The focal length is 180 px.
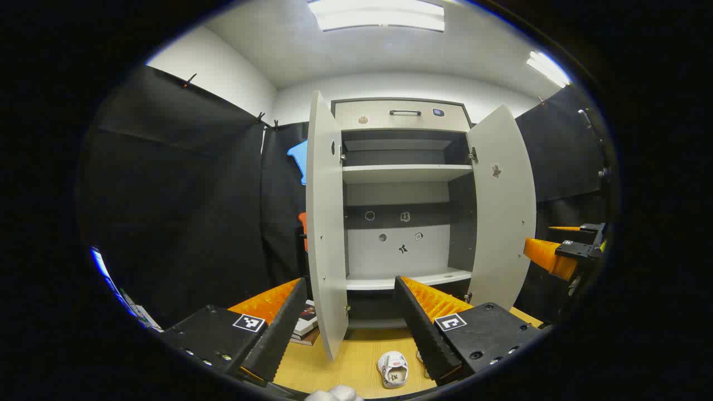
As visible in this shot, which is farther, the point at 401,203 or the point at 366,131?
the point at 401,203

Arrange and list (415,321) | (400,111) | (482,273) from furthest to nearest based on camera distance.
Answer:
(400,111) > (482,273) > (415,321)

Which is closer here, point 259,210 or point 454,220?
point 454,220

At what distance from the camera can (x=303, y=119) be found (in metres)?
1.396

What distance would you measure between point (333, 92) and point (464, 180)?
1.497m

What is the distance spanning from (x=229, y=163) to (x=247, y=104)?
86.1 centimetres

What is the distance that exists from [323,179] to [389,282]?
1.547 ft

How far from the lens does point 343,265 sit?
50.8cm

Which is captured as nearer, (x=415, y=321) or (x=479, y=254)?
(x=415, y=321)

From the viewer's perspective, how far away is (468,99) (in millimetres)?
1283

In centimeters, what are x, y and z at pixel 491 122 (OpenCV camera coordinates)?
(41.5, -27.9, 36.8)

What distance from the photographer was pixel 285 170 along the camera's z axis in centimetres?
100.8

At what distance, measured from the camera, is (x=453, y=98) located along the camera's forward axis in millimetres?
1290

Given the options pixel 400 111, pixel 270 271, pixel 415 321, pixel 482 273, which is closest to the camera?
pixel 415 321

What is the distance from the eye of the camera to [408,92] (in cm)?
133.8

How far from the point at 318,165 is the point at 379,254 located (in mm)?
597

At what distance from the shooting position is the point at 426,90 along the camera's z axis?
1320 millimetres

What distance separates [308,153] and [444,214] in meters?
0.714

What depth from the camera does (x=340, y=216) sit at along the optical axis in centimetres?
49.6

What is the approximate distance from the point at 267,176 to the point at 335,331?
98.4 centimetres

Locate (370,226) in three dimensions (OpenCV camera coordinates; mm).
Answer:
(69, 119, 782)

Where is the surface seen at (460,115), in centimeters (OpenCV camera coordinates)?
(40.3, -38.0, 51.8)

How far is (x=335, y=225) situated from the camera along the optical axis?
43.4 centimetres
